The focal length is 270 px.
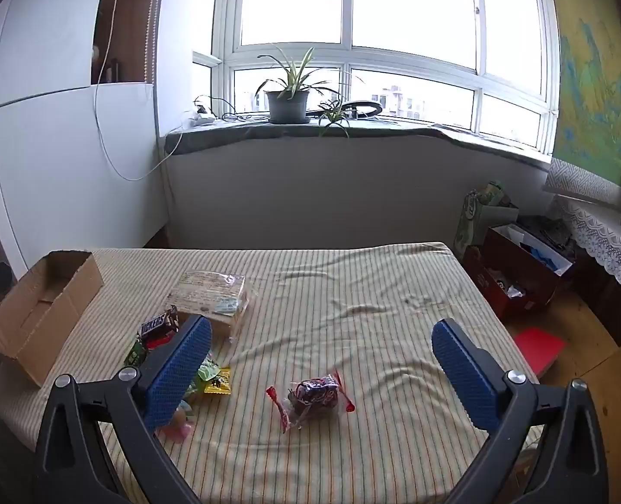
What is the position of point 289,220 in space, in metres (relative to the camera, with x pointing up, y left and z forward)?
(0.104, 0.068, 0.879)

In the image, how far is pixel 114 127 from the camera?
51.8 centimetres

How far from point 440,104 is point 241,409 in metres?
1.757

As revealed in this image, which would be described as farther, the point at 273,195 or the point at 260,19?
the point at 260,19

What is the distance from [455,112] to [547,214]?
899mm

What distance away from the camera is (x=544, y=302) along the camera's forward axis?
0.533 m

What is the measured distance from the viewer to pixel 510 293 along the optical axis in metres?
0.603

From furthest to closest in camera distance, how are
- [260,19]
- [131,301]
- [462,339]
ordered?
[260,19] > [131,301] > [462,339]

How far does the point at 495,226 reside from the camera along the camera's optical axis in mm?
759

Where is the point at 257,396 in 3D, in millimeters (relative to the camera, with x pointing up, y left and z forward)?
(-147, 55, 239)

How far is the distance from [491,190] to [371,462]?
2.898 ft

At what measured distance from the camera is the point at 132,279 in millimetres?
392

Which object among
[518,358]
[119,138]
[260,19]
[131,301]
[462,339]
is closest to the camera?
[462,339]

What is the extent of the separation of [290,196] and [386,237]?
362mm

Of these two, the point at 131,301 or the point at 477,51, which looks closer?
the point at 131,301

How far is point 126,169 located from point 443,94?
66.04 inches

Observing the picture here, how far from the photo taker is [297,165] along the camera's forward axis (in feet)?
2.584

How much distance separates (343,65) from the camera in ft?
4.012

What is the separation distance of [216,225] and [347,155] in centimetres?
50.7

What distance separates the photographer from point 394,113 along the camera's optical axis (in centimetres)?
137.5

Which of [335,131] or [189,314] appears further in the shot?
[335,131]

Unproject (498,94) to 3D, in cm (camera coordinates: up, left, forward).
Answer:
(103.1, -123.7, 119.4)

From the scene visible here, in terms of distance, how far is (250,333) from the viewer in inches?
12.48
